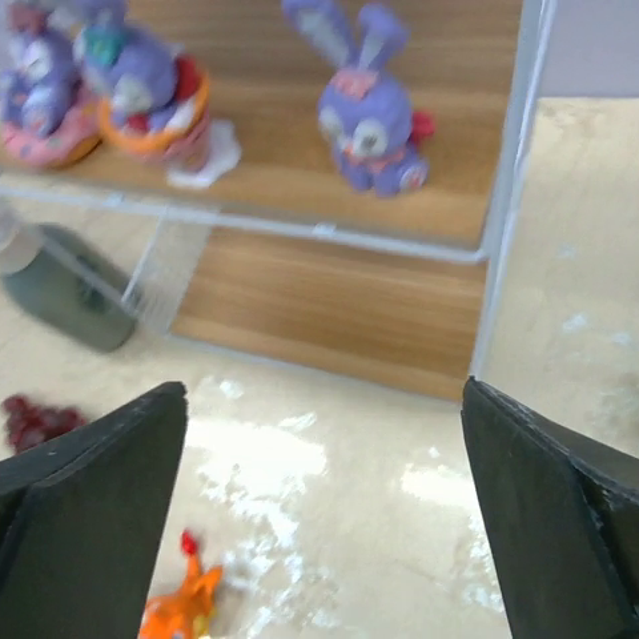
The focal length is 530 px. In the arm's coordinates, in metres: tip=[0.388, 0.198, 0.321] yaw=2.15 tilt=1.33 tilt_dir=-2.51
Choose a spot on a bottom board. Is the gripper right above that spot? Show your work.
Bottom board: pixel (390, 320)
Where the gripper would land: (409, 511)
Offset right in the image ≈ -0.004 m
Offset up in the image ≈ 0.158 m
Image right, in the arm's axes = (cos(yaw), sin(yaw)) = (cos(2.15), sin(2.15)) = (-0.547, 0.837)
Image up, in the arm's axes = (-sin(yaw), cos(yaw)) = (-0.837, -0.547)
Move = offset right × image right + offset up × image up = -0.004 × (-0.547, 0.837) + 0.158 × (-0.837, -0.547) = (-0.130, -0.090) m
Goal = tip + move = (0.388, 0.198) + (-0.130, -0.090) = (0.258, 0.108) m
Length of the move = √((-0.130)² + (-0.090)²) = 0.158 m
Lined up (within 0.02 m)? 0.158 ≥ 0.02, so no
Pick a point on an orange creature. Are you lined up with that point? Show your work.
Orange creature: pixel (177, 615)
Where the gripper would land: (409, 511)
Offset right in the image ≈ -0.162 m
Offset up in the image ≈ -0.072 m
Image right, in the arm's axes = (cos(yaw), sin(yaw)) = (cos(2.15), sin(2.15)) = (-0.547, 0.837)
Image up, in the arm's axes = (-sin(yaw), cos(yaw)) = (-0.837, -0.547)
Move = offset right × image right + offset up × image up = -0.162 × (-0.547, 0.837) + (-0.072) × (-0.837, -0.547) = (0.149, -0.096) m
Goal = tip + move = (0.388, 0.198) + (0.149, -0.096) = (0.537, 0.102) m
Length of the move = √(0.149² + (-0.096)²) = 0.177 m
Lined up (within 0.02 m)? 0.177 ≥ 0.02, so no
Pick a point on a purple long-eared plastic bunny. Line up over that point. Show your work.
Purple long-eared plastic bunny: pixel (364, 105)
Where the gripper would land: (409, 511)
Offset right in the image ≈ 0.016 m, ignoring height (the point only appears left of the landing spot because of the viewpoint)
Offset up in the image ≈ 0.099 m
Image right, in the arm's axes = (cos(yaw), sin(yaw)) = (cos(2.15), sin(2.15)) = (-0.547, 0.837)
Image up, in the arm's axes = (-sin(yaw), cos(yaw)) = (-0.837, -0.547)
Move = offset right × image right + offset up × image up = 0.016 × (-0.547, 0.837) + 0.099 × (-0.837, -0.547) = (-0.092, -0.041) m
Goal = tip + move = (0.388, 0.198) + (-0.092, -0.041) = (0.296, 0.157) m
Length of the move = √((-0.092)² + (-0.041)²) = 0.101 m
Lined up before moving (within 0.02 m)? 0.101 ≥ 0.02, so no
